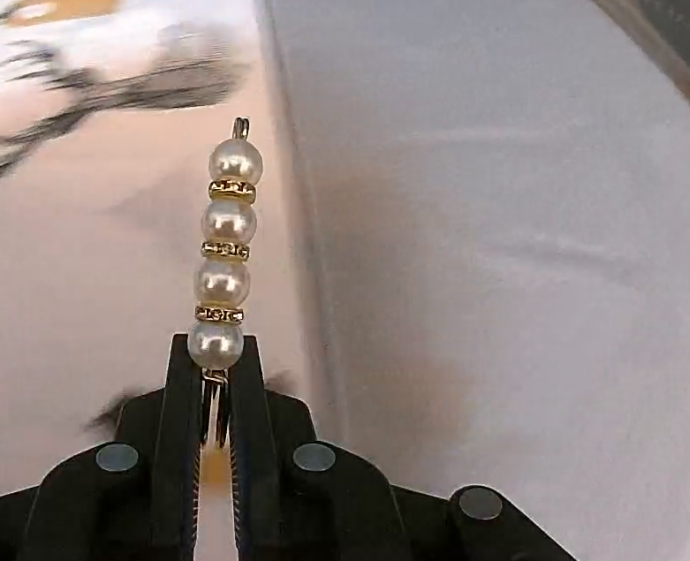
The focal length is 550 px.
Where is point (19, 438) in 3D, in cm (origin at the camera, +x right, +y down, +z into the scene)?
(-13.0, 7.1, 19.2)

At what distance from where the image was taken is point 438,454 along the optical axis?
0.214 m

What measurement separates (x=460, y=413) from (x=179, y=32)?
335mm

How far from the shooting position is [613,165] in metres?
0.323

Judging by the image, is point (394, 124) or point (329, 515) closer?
point (329, 515)

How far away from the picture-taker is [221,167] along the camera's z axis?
0.109m

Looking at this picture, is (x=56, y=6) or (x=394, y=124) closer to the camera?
(x=394, y=124)

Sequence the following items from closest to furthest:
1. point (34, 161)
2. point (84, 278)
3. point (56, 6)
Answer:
point (84, 278)
point (34, 161)
point (56, 6)

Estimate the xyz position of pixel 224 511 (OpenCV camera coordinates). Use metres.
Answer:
(-0.041, 0.089, 0.190)

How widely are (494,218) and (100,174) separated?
22.2cm

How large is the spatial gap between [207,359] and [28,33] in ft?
1.357

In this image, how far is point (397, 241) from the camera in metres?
0.274

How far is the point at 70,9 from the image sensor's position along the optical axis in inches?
15.36

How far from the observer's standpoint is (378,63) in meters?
0.365

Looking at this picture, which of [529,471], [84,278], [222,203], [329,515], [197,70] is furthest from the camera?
[197,70]

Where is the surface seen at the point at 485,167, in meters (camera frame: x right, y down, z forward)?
(0.085, -0.064, 0.312)

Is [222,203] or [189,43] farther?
[189,43]

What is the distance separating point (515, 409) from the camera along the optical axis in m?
0.228

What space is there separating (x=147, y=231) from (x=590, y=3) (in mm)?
468

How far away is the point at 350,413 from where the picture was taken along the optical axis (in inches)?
8.69

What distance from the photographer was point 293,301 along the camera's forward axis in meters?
0.249

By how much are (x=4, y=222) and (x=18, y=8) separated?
0.284 m

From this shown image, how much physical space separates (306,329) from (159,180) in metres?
0.121
